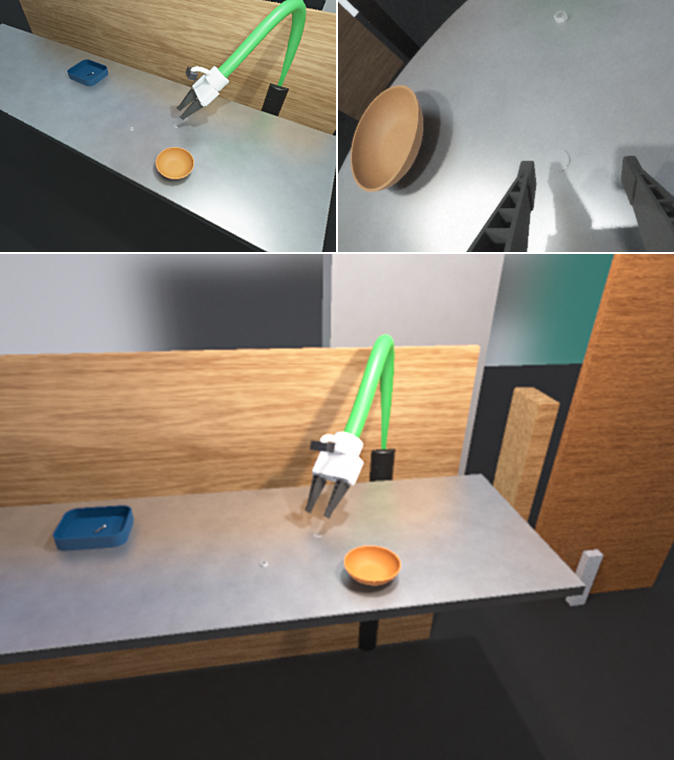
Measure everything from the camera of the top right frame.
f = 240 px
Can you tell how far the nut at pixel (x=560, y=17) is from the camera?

Roughly 0.247 m from the viewpoint.

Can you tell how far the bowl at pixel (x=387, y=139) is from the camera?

Roughly 0.286 m from the viewpoint.

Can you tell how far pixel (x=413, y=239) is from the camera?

Roughly 0.220 m from the viewpoint.

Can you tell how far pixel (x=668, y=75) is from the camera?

Roughly 0.180 m from the viewpoint.

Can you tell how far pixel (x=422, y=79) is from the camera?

Roughly 0.305 m from the viewpoint.

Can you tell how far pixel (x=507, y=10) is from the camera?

Roughly 0.297 m from the viewpoint.

